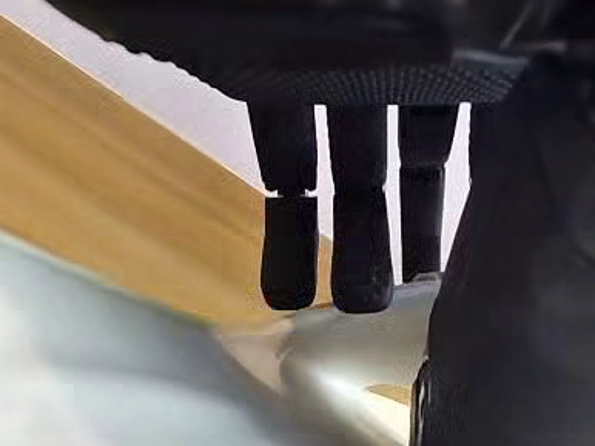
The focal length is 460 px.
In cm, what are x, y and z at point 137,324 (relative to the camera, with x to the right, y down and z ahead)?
(-3.4, 2.2, 10.8)

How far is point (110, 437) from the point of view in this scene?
0.270 ft

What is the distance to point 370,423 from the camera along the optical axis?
0.104m

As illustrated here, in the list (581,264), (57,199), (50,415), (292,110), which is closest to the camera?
(581,264)

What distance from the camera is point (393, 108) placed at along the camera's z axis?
13.4 cm

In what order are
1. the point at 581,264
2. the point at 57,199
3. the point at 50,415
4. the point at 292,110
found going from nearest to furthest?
the point at 581,264
the point at 50,415
the point at 292,110
the point at 57,199

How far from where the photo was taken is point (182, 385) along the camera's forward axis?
98 mm

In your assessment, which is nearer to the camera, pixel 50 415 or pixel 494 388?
pixel 494 388

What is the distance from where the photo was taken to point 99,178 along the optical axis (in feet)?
0.645

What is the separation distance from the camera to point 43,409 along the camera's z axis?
8.3 cm

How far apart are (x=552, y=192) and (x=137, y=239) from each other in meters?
0.168

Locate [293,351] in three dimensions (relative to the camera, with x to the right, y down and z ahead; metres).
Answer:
(-0.001, 0.033, 0.119)

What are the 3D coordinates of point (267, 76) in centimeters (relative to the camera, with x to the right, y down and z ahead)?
(-0.4, -2.0, 6.5)

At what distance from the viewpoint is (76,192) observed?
0.193 m

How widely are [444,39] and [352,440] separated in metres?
0.086

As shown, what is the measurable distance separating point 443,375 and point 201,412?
0.171 ft

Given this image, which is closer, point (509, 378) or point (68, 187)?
point (509, 378)

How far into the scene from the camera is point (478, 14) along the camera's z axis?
1.75 inches

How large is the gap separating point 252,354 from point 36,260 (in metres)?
0.051

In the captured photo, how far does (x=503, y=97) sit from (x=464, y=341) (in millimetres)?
32

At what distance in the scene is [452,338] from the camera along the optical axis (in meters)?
0.060

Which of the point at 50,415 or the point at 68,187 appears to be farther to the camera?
the point at 68,187
